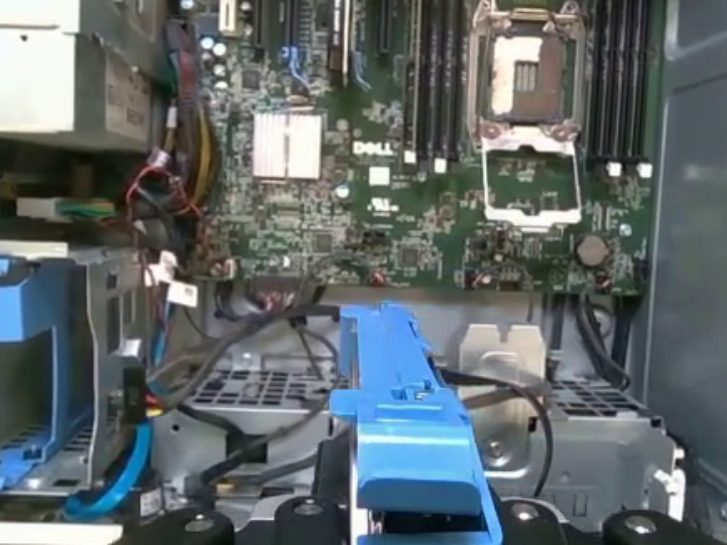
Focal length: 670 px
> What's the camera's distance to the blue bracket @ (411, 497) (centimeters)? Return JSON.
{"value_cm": 10.4}
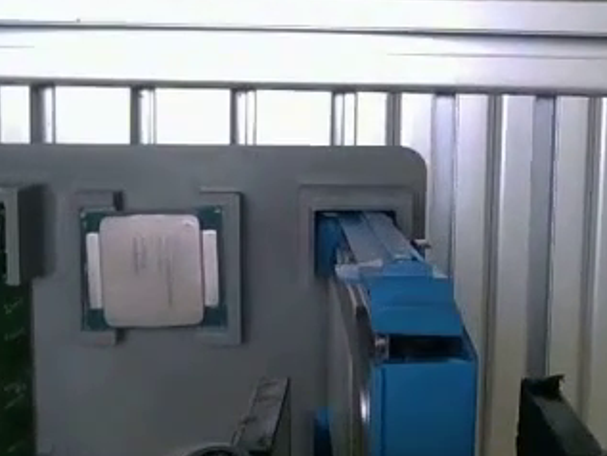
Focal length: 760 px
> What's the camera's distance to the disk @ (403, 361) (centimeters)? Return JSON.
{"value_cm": 14.4}
